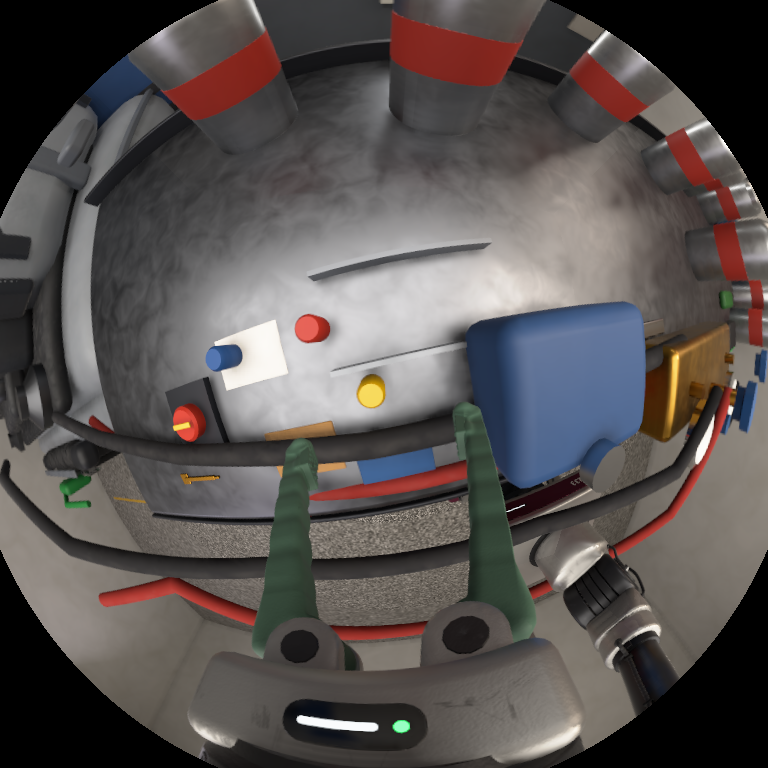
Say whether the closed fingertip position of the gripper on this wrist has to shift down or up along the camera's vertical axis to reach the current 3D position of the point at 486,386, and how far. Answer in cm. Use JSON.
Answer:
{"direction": "up", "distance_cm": 3.3}

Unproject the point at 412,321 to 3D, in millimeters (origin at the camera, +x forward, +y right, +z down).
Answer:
(373, 43, -95)

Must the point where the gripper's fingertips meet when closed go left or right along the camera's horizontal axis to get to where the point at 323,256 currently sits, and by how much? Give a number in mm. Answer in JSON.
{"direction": "left", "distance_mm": 94}

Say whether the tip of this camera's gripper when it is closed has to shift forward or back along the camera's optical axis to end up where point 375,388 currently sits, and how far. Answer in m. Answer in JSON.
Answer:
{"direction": "forward", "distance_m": 0.161}

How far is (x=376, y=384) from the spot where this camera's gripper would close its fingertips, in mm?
166

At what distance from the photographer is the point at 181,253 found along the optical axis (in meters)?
0.336

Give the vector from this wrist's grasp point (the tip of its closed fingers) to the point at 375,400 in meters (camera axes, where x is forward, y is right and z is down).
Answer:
(0.164, -0.011, -0.015)

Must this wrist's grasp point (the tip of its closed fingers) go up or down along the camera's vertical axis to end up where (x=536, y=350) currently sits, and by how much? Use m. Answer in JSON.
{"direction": "up", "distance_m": 0.071}

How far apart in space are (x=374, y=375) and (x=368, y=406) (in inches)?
2.31

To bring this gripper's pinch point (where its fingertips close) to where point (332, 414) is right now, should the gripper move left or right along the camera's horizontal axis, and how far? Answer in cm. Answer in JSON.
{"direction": "left", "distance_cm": 8.3}

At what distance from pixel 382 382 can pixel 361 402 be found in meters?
0.045

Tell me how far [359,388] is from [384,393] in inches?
1.34

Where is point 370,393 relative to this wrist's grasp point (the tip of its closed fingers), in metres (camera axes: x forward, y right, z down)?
(0.162, -0.017, -0.024)

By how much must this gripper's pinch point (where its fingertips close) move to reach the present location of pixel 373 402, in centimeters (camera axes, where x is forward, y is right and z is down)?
(16.5, -1.3, -1.2)

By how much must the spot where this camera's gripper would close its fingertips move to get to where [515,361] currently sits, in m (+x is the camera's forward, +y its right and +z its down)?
(0.064, 0.135, -0.059)

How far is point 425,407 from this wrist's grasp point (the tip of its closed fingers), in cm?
23.9

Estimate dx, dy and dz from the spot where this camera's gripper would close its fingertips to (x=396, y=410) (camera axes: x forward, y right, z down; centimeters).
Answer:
(23.0, 2.0, 0.6)

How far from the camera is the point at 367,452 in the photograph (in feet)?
1.171

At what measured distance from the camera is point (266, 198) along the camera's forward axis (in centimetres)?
32.5

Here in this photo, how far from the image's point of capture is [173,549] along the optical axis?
1565 mm
